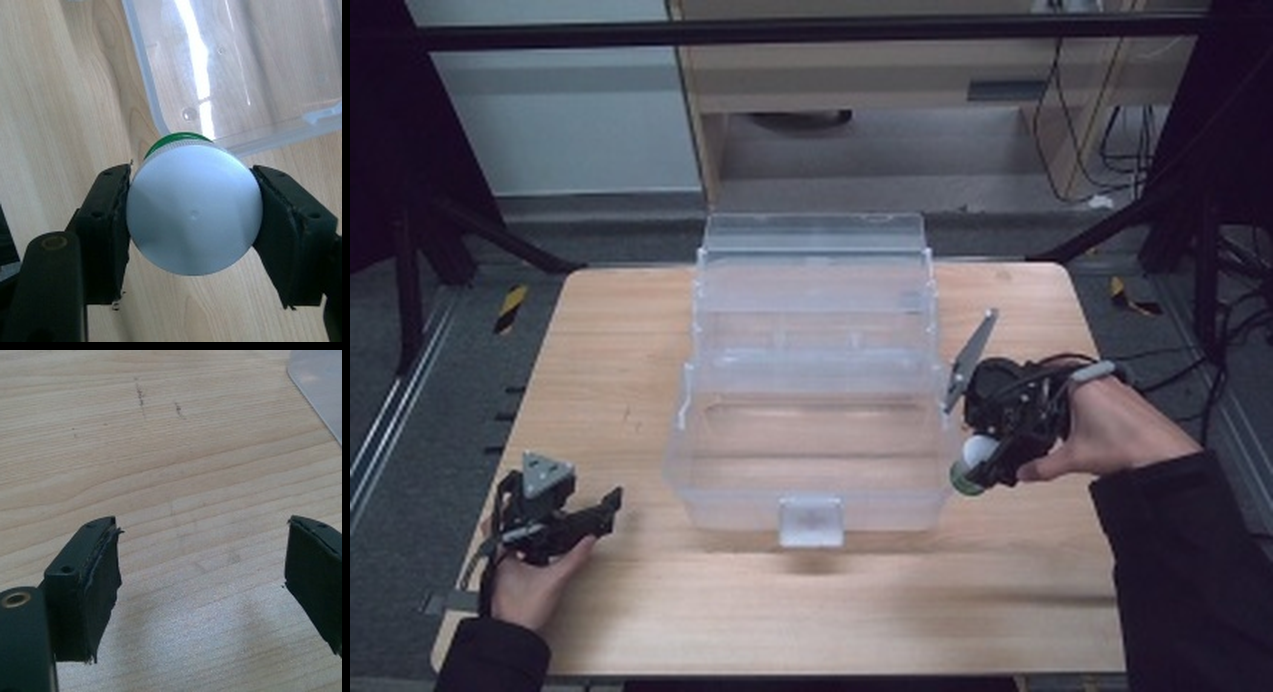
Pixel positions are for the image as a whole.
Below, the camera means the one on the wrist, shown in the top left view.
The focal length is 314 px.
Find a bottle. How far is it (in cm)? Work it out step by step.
Position in the image: (190, 216)
Edge pixels: (135, 175), (252, 245)
Size in pixels = √((252 − 135)² + (245 − 175)²) = 136 px
Real size ≈ 4.0 cm
Depth = focal length × real size ÷ size in pixels = 314 × 4.0 ÷ 136 = 9.2 cm
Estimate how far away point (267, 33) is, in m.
0.267
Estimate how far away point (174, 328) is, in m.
0.285
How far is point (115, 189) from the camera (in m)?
0.087
